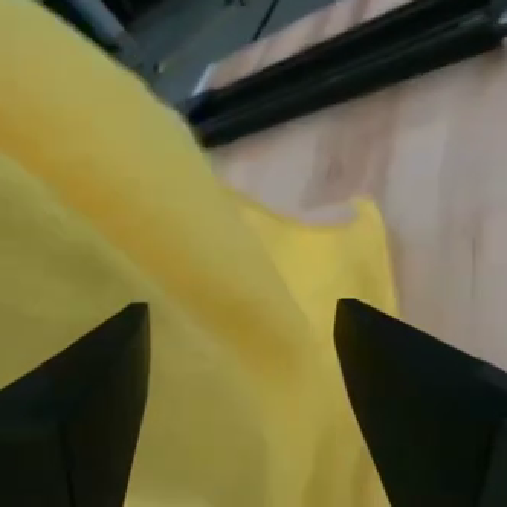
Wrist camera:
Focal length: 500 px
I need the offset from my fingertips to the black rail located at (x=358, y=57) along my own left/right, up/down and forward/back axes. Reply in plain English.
4.6 in right, 2.2 in up and 12.3 in forward to reach the black rail located at (x=358, y=57).
